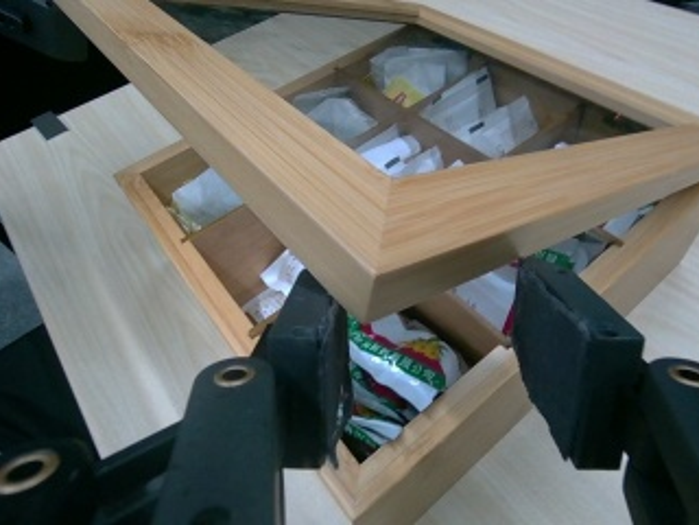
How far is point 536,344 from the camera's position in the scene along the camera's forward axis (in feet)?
0.273

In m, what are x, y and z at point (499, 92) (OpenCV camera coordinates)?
(0.093, -0.105, 0.288)

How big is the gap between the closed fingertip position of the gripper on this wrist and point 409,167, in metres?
0.158

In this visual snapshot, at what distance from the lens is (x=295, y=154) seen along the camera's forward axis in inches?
3.80

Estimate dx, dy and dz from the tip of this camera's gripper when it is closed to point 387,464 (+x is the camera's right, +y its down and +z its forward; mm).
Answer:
(-6, 59, 40)

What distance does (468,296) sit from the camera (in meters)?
0.206

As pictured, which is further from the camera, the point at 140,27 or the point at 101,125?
the point at 101,125

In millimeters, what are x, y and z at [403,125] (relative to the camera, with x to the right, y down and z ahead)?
(31, -78, 269)

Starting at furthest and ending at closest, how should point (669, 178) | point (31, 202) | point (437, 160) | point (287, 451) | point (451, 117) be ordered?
point (31, 202) > point (451, 117) > point (437, 160) > point (669, 178) > point (287, 451)

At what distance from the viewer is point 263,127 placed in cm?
10.6

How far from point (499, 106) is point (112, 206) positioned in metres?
0.294

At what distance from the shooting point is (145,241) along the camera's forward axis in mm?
348

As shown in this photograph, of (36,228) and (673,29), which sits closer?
(36,228)

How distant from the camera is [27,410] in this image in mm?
328

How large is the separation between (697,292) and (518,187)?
0.218m

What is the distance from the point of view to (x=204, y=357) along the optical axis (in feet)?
0.915

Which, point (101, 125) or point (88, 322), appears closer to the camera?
point (88, 322)

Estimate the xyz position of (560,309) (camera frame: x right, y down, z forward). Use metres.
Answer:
(0.035, 0.008, 0.075)

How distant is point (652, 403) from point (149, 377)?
0.269 meters

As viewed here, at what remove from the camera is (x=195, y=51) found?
0.530 ft

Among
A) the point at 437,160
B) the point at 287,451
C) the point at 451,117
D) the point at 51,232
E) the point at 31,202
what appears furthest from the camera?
the point at 31,202

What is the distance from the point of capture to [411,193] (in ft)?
0.297

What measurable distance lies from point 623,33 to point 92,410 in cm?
52.1

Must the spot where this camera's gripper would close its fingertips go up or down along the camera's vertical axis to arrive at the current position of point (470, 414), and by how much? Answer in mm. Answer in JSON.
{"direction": "down", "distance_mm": 45}

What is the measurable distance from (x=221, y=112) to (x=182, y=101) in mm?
15

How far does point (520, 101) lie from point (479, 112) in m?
0.025

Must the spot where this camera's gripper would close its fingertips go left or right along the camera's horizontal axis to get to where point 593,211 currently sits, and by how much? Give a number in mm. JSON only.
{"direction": "right", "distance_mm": 46}
